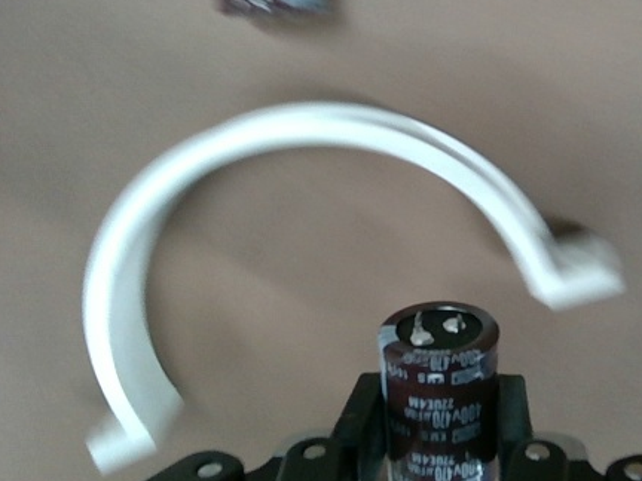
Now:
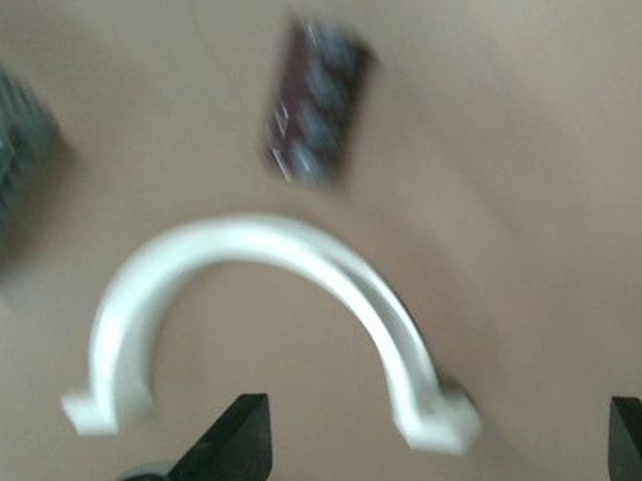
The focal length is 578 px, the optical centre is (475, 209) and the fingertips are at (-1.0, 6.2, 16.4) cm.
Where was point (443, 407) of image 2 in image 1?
[578, 256]
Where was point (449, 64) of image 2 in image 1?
out of view
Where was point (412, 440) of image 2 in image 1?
[559, 303]
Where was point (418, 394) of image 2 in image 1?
[547, 252]
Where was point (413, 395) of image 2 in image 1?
[544, 255]
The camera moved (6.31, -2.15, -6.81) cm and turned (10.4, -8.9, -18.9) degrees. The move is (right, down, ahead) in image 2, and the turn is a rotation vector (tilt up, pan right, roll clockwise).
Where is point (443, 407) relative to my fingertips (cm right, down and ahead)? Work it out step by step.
Match in image 1: (578, 256)
Lens distortion: small
With the camera's turn undone = (578, 256) rotated by (-10.4, 8.9, 18.9) degrees = (638, 416)
Parallax in x = 638 − 443 = 195 px
Pixels from centre = 638 − 475 = 163 px
Depth = (focal length × move right − pixels from centre × move ahead) ÷ parallax = (578 × 6.31 − 163 × (-6.81)) ÷ 195 = (3647.18 − (-1110.03)) ÷ 195 = 4757.21 ÷ 195 = 24.4 cm
Right of the camera = (x − centre x) × depth ÷ focal length = (443 − 475) × 24.4 ÷ 578 = -1.4 cm
Down from the camera = (y − centre y) × depth ÷ focal length = (407 − 209) × 24.4 ÷ 578 = 8.4 cm
From the fingertips = (right, down, depth) − fingertips = (-1.4, 8.4, 24.4) − (-1.0, 6.2, 16.4) = (-0.4, 2.2, 8.0) cm
If I closed now, would that point be between the fingertips? no
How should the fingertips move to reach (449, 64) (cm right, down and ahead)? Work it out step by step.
Match in image 1: out of view, so can't triangulate
Depth by eye ≈ 23.9 cm
Right of the camera = (x − centre x) × depth ÷ focal length = (449 − 475) × 23.9 ÷ 578 = -1.1 cm
Down from the camera = (y − centre y) × depth ÷ focal length = (64 − 209) × 23.9 ÷ 578 = -6.0 cm
From the fingertips = (right, down, depth) − fingertips = (-1.1, -6.0, 23.9) − (-1.0, 6.2, 16.4) = (-0.1, -12.2, 7.5) cm
If I closed now, would that point be between the fingertips? no
